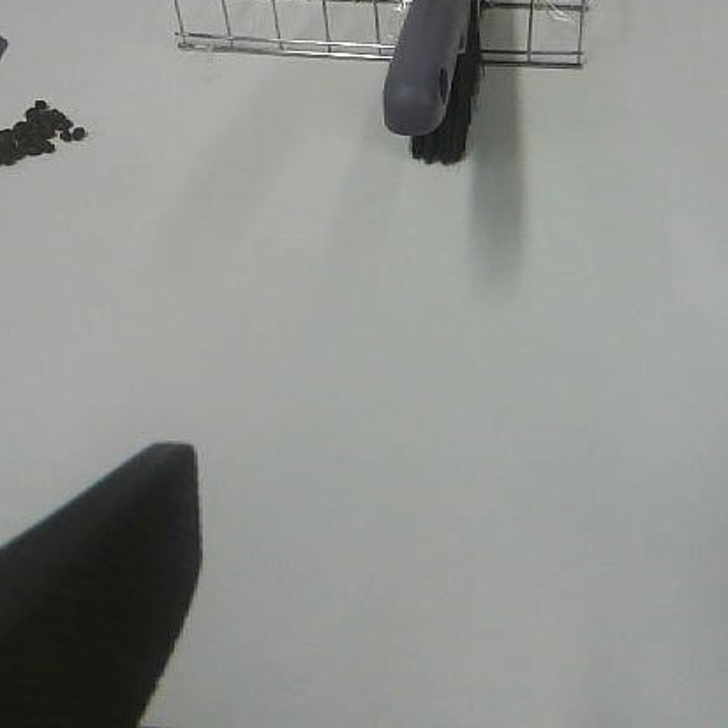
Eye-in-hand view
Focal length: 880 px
Right now, the brush at (434, 67) is 0.31 meters from the gripper tips.
